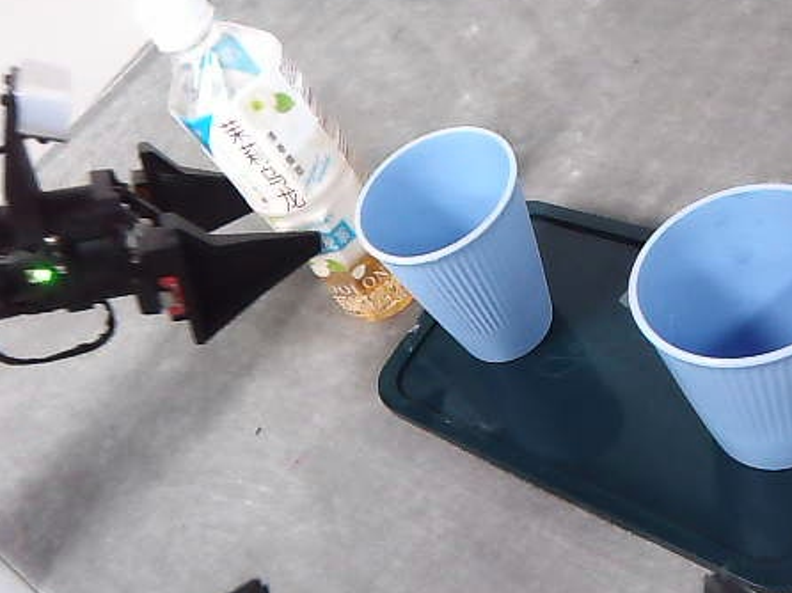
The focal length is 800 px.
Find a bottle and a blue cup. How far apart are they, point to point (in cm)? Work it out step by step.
Bottle: at (242, 98), depth ≈ 38.3 cm
Blue cup: at (443, 210), depth ≈ 42.2 cm
Difference in the image plane ≈ 10.3 cm
Depth difference = 42.2 - 38.3 = 3.9 cm
Straight-line distance = √(difference in the image plane² + depth difference²) = √(10.3² + 3.9²) = 11.0 cm
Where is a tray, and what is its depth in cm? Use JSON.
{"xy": [585, 418], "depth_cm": 41.4}
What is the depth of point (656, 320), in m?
0.316
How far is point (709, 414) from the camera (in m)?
0.329
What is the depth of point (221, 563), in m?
0.463
